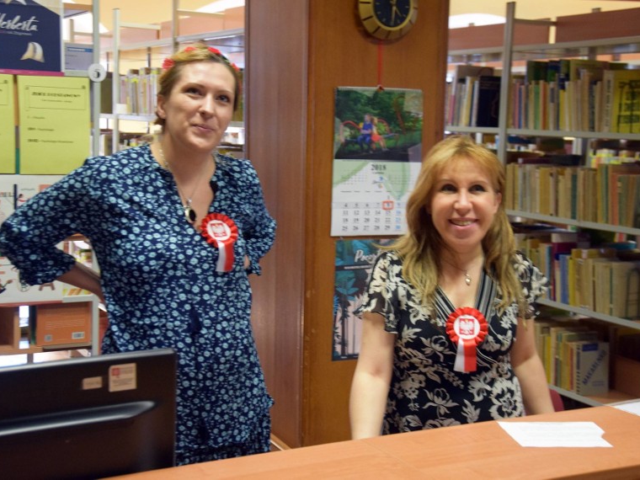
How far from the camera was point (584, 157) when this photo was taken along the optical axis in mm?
5219

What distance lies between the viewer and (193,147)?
2108 mm

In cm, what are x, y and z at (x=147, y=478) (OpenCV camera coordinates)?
(-31, 43, 145)

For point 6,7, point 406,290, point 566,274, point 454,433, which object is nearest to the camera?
point 454,433

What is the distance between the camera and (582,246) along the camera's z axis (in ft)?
16.1

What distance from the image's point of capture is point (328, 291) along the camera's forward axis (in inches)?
144

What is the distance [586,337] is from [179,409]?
10.9 feet

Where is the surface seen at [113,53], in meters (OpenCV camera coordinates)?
(-2.15, -1.94, 8.32)

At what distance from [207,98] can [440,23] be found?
6.15 ft

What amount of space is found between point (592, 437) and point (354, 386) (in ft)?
2.09

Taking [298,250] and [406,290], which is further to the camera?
[298,250]

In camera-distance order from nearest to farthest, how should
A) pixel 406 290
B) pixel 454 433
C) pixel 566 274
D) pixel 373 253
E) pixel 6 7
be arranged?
pixel 454 433
pixel 406 290
pixel 6 7
pixel 373 253
pixel 566 274

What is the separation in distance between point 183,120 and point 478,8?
961 centimetres

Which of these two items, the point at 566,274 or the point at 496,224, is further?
the point at 566,274

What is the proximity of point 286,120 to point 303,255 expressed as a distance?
637 millimetres

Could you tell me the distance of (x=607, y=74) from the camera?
4.48 metres

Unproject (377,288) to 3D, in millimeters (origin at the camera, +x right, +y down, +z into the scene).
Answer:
(160, 134, 2215)

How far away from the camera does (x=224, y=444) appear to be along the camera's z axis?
2106 millimetres

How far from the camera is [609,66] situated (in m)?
4.69

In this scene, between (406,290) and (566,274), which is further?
(566,274)

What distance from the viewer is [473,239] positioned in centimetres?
219

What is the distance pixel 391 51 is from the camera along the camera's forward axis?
11.9ft

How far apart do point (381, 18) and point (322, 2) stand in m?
0.27
